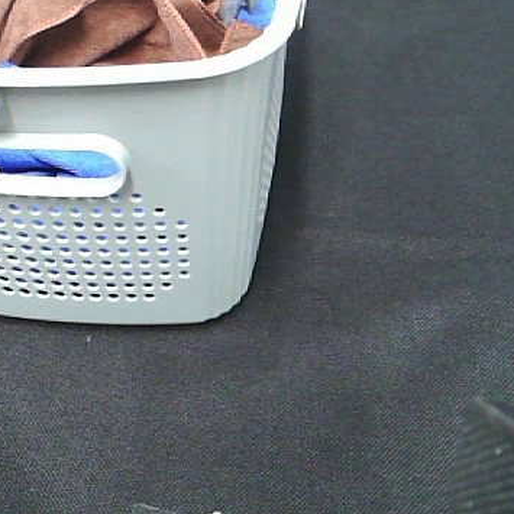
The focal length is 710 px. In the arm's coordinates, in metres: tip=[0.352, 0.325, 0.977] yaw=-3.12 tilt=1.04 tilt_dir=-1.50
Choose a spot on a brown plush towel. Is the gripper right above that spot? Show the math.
Brown plush towel: pixel (94, 5)
Spot straight below the gripper: below the image
Offset right in the image ≈ -0.059 m
Offset up in the image ≈ 0.361 m
Image right, in the arm's axes = (cos(yaw), sin(yaw)) = (cos(-3.12), sin(-3.12)) = (-1.000, -0.022)
Image up, in the arm's axes = (-sin(yaw), cos(yaw)) = (0.022, -1.000)
Move = offset right × image right + offset up × image up = -0.059 × (-1.000, -0.022) + 0.361 × (0.022, -1.000) = (0.067, -0.360) m
Target = tip + move = (0.352, 0.325) + (0.067, -0.360) = (0.419, -0.035) m
Distance to move = √(0.067² + (-0.360)²) = 0.366 m
Lined up (within 0.02 m)? 0.366 ≥ 0.02, so no
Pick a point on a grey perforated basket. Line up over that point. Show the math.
Grey perforated basket: pixel (78, 239)
Spot straight below the gripper: below the image
Offset right in the image ≈ -0.058 m
Offset up in the image ≈ 0.185 m
Image right, in the arm's axes = (cos(yaw), sin(yaw)) = (cos(-3.12), sin(-3.12)) = (-1.000, -0.022)
Image up, in the arm's axes = (-sin(yaw), cos(yaw)) = (0.022, -1.000)
Move = offset right × image right + offset up × image up = -0.058 × (-1.000, -0.022) + 0.185 × (0.022, -1.000) = (0.062, -0.184) m
Target = tip + move = (0.352, 0.325) + (0.062, -0.184) = (0.414, 0.141) m
Distance to move = √(0.062² + (-0.184)²) = 0.194 m
Lined up before the move (within 0.02 m)? 0.194 ≥ 0.02, so no
